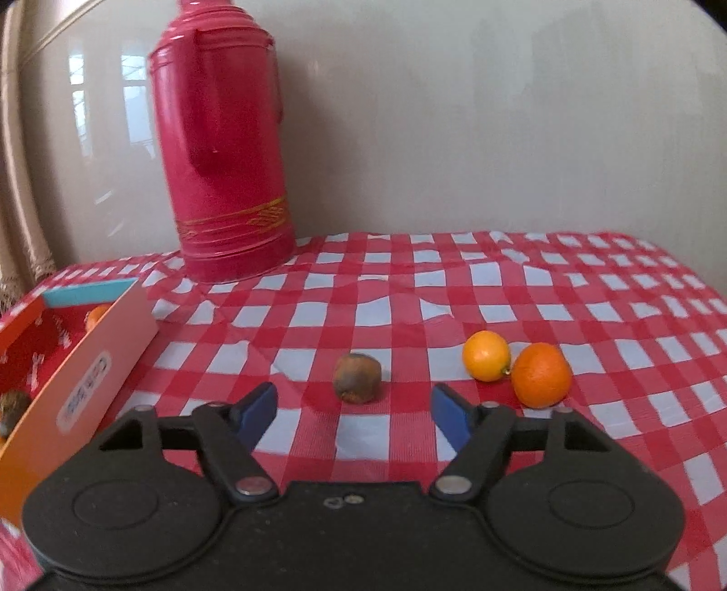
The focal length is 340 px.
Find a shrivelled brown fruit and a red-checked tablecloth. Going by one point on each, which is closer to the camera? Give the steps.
Shrivelled brown fruit: at (358, 378), depth ≈ 18.8 cm
Red-checked tablecloth: at (409, 290), depth ≈ 29.9 cm
Depths: 18.8 < 29.9
Answer: shrivelled brown fruit
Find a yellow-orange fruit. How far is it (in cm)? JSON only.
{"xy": [486, 355], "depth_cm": 19.3}
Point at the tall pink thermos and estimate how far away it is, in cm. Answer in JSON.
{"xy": [227, 149], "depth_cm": 29.5}
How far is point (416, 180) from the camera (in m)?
0.43
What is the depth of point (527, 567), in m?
0.03
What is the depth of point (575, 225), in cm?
42.2
